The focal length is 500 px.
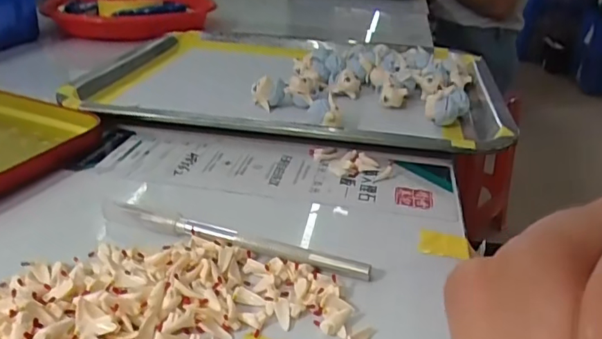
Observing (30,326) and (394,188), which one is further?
(394,188)

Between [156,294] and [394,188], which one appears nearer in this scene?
[156,294]

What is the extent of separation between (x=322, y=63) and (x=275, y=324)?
309 millimetres

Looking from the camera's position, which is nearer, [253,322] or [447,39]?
[253,322]

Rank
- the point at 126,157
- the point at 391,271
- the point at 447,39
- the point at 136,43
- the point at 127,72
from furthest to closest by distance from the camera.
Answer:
1. the point at 447,39
2. the point at 136,43
3. the point at 127,72
4. the point at 126,157
5. the point at 391,271

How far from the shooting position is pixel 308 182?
32.1 centimetres

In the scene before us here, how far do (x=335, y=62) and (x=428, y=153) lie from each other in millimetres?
169

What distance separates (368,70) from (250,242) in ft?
0.893

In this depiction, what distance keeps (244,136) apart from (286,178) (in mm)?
62

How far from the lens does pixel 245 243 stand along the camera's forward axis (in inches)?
9.91

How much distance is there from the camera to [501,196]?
4.653 ft

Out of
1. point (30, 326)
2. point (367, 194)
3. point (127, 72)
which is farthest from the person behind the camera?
point (127, 72)

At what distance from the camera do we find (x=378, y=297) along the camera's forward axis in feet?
0.758

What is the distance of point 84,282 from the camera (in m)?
0.215

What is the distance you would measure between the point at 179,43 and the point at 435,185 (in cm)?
37.5

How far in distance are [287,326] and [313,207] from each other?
99 mm

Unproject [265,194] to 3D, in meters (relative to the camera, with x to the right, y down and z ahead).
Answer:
(-0.022, 0.015, 0.307)

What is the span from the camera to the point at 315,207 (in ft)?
0.978

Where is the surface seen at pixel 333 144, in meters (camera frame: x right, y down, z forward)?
(0.023, -0.017, 0.354)

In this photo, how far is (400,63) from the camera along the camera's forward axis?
0.471 meters

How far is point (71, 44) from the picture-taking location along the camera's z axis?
62.3 centimetres

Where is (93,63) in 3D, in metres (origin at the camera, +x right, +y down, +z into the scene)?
(-0.263, -0.134, 0.638)

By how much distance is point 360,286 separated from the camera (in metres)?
0.235
